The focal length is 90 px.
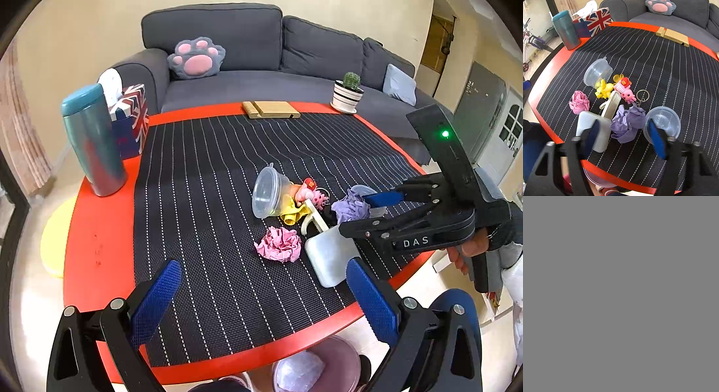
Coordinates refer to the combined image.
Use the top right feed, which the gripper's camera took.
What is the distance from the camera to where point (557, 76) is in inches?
8.89

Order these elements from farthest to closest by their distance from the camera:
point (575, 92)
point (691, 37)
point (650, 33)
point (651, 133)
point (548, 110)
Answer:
1. point (691, 37)
2. point (650, 33)
3. point (548, 110)
4. point (575, 92)
5. point (651, 133)

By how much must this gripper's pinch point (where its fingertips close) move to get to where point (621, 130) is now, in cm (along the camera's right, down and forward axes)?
(-0.4, 0.3, -2.3)

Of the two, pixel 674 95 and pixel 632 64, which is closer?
pixel 674 95

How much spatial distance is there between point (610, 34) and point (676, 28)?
0.43 m

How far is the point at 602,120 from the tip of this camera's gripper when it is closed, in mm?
30

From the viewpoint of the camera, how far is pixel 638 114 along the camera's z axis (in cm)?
10.7

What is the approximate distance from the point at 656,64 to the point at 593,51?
0.576 ft

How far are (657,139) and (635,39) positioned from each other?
0.29m

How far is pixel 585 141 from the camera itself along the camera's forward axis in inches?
2.87

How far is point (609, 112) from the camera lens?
0.15 m

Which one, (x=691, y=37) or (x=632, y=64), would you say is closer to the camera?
(x=632, y=64)

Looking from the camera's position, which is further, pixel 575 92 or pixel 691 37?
pixel 691 37

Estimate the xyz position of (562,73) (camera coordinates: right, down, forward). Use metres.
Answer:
(-0.172, -0.070, 0.226)

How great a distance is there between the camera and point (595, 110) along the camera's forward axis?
0.17 metres

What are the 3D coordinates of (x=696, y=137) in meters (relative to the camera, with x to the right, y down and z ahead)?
(0.141, 0.074, 0.120)

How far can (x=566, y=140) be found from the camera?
5.75 inches

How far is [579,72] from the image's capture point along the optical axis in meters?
0.22

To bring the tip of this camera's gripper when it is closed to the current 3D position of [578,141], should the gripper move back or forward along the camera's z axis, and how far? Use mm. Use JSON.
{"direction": "back", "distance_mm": 58}

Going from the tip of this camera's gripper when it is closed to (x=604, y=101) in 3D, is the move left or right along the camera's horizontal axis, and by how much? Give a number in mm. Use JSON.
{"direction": "left", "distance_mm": 35}

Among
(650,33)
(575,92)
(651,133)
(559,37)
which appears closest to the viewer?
(651,133)

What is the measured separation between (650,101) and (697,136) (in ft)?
0.40

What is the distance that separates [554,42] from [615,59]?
231.2 cm

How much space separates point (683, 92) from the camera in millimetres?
159

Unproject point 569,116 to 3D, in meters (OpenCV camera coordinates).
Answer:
(-0.107, 0.038, 0.167)

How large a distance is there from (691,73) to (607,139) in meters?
0.24

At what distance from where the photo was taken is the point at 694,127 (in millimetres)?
129
